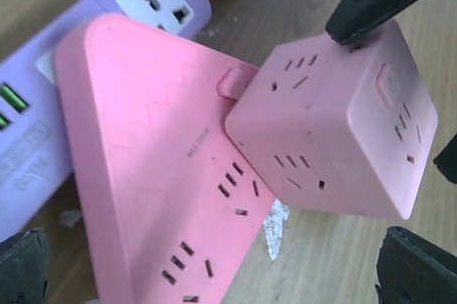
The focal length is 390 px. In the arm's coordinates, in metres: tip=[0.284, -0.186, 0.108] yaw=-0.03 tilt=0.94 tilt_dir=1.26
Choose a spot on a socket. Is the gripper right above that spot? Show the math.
Socket: at (175, 204)
Where the gripper would land: (159, 270)
Error right in the picture ≈ 0.004 m
Error up in the picture ≈ 0.024 m
Picture right, in the arm's axes = (cos(yaw), sin(yaw)) = (cos(-0.03), sin(-0.03)) = (1.000, -0.030)
Picture up, in the arm's axes = (-sin(yaw), cos(yaw)) = (0.030, 1.000)
Move = error right × picture right + error up × picture up = 0.004 × (1.000, -0.030) + 0.024 × (0.030, 1.000) = (0.005, 0.024) m
New position = tip + move = (0.284, -0.186) + (0.005, 0.024) = (0.289, -0.162) m
Distance to move = √(0.005² + 0.024²) = 0.025 m
Lined up (within 0.02 m)? 0.025 ≥ 0.02, so no
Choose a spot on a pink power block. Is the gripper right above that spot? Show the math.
Pink power block: at (333, 122)
Where the gripper would land: (159, 270)
Error right in the picture ≈ 0.045 m
Error up in the picture ≈ 0.042 m
Picture right, in the arm's axes = (cos(yaw), sin(yaw)) = (cos(-0.03), sin(-0.03)) = (1.000, -0.030)
Picture up, in the arm's axes = (-sin(yaw), cos(yaw)) = (0.030, 1.000)
Move = error right × picture right + error up × picture up = 0.045 × (1.000, -0.030) + 0.042 × (0.030, 1.000) = (0.046, 0.041) m
New position = tip + move = (0.284, -0.186) + (0.046, 0.041) = (0.330, -0.145) m
Distance to move = √(0.046² + 0.041²) = 0.062 m
Lined up (within 0.02 m)? 0.062 ≥ 0.02, so no
